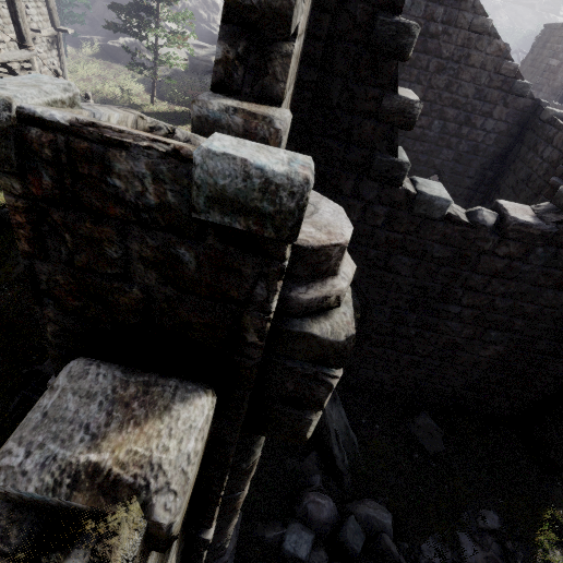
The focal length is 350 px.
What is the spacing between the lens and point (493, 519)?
28.5 feet

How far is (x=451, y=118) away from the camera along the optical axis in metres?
14.1

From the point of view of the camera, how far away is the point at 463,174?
15.4 m

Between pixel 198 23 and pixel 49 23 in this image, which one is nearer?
pixel 49 23

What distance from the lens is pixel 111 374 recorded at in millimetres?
1739

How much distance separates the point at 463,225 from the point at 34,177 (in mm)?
7193

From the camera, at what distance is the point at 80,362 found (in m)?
1.75

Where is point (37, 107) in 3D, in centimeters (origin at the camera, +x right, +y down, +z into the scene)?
(-92, -65, 128)

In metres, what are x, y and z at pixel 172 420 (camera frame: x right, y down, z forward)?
(-0.51, 0.66, 1.63)

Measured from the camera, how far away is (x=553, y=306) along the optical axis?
7937mm

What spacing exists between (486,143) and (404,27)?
459 inches

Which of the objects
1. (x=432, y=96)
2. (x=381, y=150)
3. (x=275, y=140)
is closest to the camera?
(x=275, y=140)

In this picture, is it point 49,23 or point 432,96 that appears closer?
point 432,96

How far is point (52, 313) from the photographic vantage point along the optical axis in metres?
1.91

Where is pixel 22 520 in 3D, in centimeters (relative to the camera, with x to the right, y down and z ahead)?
(-105, 97, 139)

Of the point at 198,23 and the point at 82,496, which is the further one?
the point at 198,23

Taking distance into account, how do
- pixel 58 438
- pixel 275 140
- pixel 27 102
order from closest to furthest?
pixel 27 102
pixel 58 438
pixel 275 140

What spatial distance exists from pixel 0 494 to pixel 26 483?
0.17 meters

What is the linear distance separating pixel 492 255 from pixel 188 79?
31763mm

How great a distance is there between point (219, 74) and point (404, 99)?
13.0 feet

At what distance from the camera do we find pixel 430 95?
13.7 metres

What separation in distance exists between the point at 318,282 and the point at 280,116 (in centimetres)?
165

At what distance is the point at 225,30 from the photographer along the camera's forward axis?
2.87 meters
